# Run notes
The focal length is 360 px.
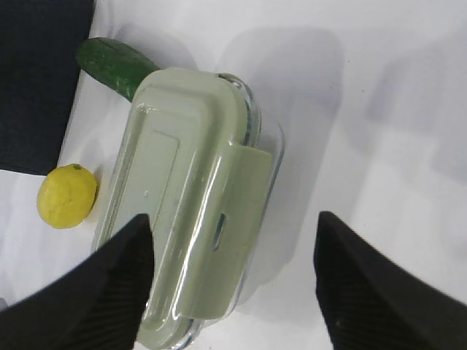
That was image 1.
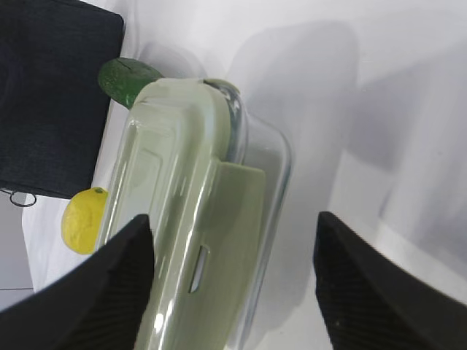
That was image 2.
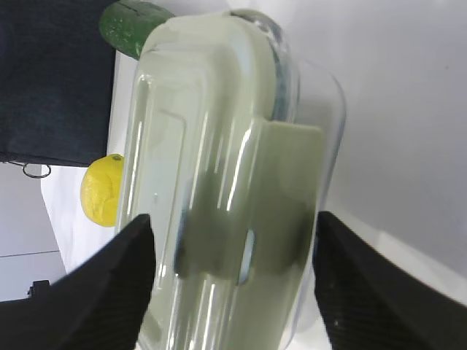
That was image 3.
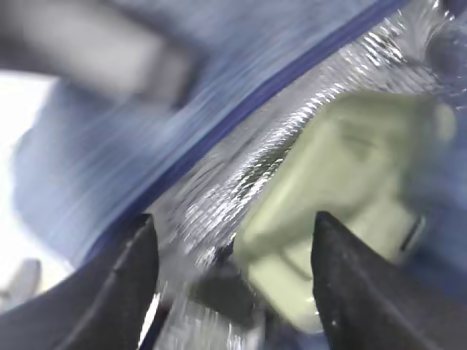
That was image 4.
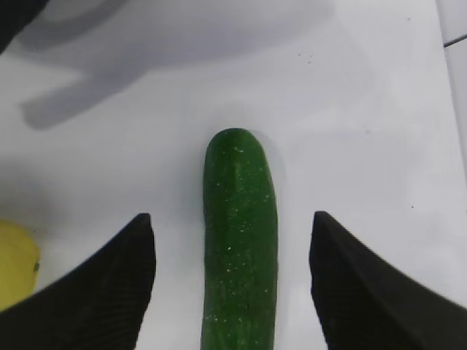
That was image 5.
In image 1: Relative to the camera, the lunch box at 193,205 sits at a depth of 17 centimeters.
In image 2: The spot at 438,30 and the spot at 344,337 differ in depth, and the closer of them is the spot at 344,337.
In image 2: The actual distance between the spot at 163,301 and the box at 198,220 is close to 4 centimeters.
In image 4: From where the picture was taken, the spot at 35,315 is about 7 centimeters away.
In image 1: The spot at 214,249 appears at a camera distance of 17 centimeters.
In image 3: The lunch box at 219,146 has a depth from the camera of 11 centimeters.
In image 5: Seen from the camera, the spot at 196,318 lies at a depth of 24 centimeters.
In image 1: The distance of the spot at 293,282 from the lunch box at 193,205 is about 8 centimeters.
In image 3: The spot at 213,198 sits 11 centimeters from the camera.
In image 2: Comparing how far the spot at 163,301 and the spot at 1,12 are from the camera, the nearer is the spot at 163,301.
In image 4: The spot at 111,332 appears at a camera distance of 8 centimeters.
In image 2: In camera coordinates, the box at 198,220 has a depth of 14 centimeters.
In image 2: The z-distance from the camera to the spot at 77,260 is 45 centimeters.
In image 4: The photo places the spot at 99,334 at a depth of 7 centimeters.
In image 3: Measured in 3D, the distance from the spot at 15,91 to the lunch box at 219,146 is 32 centimeters.
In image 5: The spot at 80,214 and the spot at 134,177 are 4 centimeters apart.
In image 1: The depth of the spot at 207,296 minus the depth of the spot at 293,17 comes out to -5 centimeters.
